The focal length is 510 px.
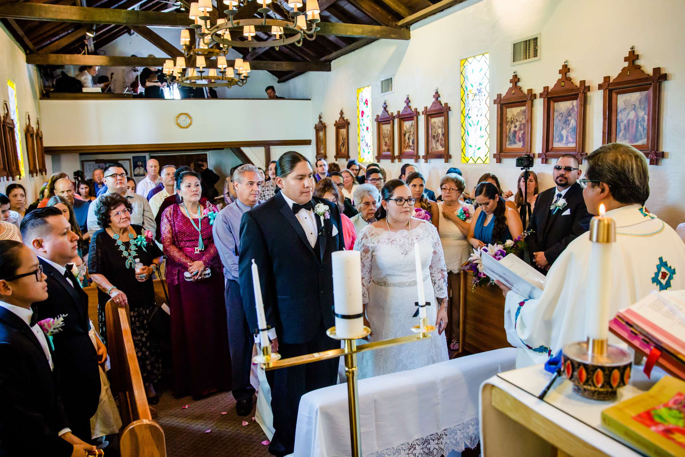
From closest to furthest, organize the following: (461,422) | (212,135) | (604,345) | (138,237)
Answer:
(604,345) < (461,422) < (138,237) < (212,135)

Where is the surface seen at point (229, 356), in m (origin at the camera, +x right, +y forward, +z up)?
(-0.91, 4.08, -1.03)

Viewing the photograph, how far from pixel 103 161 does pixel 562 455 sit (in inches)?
632

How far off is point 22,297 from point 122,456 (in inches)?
26.6

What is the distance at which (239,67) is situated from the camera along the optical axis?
27.1 feet

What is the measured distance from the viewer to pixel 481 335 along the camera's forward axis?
14.2ft

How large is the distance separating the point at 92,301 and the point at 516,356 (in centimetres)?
335

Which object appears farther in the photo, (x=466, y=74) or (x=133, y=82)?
(x=133, y=82)

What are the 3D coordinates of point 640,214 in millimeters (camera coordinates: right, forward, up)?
(966, 1651, 45)

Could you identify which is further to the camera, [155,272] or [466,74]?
[466,74]

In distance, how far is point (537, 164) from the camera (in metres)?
6.81

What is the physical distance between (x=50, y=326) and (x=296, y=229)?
1163 mm

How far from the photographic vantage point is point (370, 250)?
304 centimetres

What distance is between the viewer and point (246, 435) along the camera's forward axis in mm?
3385

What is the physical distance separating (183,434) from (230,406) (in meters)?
0.46

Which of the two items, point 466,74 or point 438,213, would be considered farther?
point 466,74

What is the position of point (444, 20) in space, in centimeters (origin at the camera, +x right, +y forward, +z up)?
(170, 852, 347)

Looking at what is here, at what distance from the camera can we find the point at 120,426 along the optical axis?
10.4ft

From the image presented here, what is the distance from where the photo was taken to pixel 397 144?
402 inches

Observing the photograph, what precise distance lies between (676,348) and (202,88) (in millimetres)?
14553

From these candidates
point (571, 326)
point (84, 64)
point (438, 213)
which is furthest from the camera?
point (84, 64)

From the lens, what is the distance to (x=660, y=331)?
1085mm

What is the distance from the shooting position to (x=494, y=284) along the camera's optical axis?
4.07 meters
